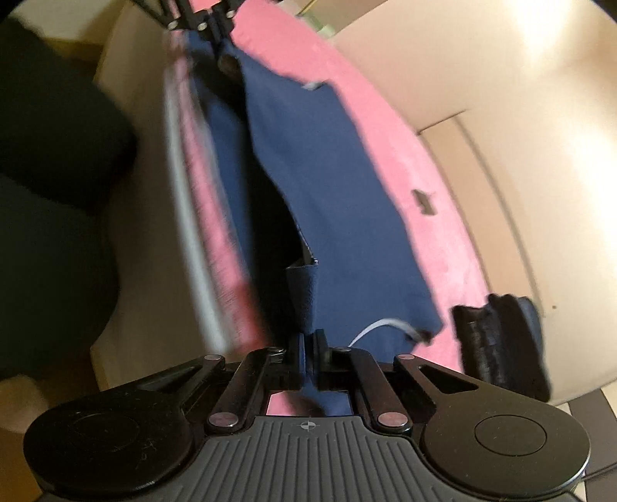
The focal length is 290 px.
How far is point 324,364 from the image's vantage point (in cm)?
10.1

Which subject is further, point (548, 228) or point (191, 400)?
point (548, 228)

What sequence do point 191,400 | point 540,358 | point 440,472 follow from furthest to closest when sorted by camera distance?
point 540,358 → point 191,400 → point 440,472

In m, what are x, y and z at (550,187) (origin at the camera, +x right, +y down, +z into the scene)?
(1.435, -0.471, 1.261)

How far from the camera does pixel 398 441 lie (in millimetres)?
50

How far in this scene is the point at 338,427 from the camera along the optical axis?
0.056 metres

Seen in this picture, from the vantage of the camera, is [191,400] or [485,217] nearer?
[191,400]

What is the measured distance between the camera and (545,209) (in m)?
1.302

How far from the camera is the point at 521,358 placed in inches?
20.33

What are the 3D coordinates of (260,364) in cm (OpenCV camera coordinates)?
(-1.6, 3.1, 8.6)

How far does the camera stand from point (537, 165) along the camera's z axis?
1294mm

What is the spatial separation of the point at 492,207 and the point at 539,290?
1.953 ft

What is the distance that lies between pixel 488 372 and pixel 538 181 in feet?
4.765

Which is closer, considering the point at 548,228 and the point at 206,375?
the point at 206,375

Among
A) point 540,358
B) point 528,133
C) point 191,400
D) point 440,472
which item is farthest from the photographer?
point 528,133

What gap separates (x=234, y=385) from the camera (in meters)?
0.071

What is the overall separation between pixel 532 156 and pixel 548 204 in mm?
310

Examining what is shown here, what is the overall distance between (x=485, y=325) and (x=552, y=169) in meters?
1.427

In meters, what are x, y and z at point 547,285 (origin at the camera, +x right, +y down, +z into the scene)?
(1.424, 0.117, 1.328)

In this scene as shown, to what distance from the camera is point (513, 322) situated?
0.553 metres

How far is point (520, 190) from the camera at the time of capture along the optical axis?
4.599ft

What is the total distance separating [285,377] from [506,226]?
1.869 meters

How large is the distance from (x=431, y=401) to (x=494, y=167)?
1928 millimetres
